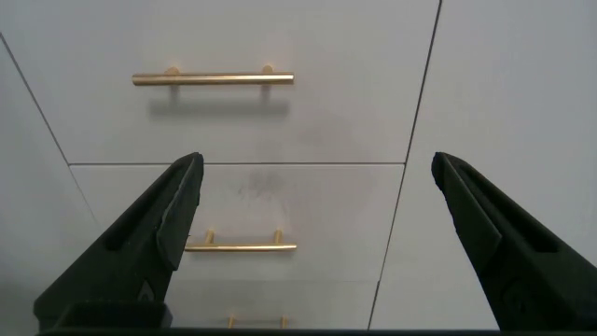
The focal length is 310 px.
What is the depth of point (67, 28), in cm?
27.0
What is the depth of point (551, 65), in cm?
30.4
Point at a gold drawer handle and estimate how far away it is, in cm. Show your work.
Position in the image: (266, 77)
Edges: (132, 76), (293, 75)
Size in the image = sqrt((293 - 132)**2 + (76 - 75)**2) = 161 px
True size ~ 15.1 cm
Distance = focal length * true size / size in the image = 310 * 15.1 / 161 = 29.1 cm
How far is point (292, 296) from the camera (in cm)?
54.0
